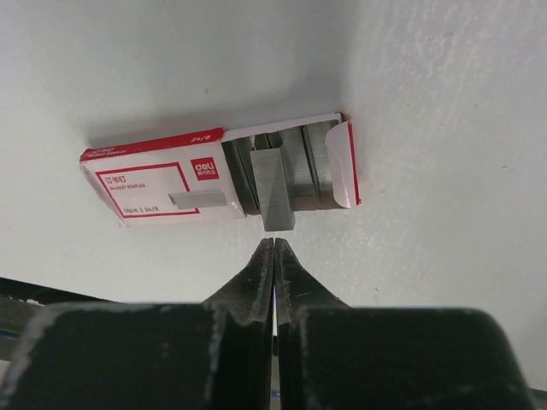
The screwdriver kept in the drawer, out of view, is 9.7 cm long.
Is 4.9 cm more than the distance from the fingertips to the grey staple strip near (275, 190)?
Yes
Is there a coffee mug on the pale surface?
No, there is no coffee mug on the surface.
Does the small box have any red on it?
Yes, the box has red edges, a red logo and red lines on its white face.
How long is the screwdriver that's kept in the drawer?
The screwdriver in the drawer is 9.7 cm long.
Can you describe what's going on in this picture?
A small red and white deli staple box lies open on a pale surface, with grey strips of staples inside and on top of it. A dark gripper with a pointed tip reaches in from the bottom edge of the photo.
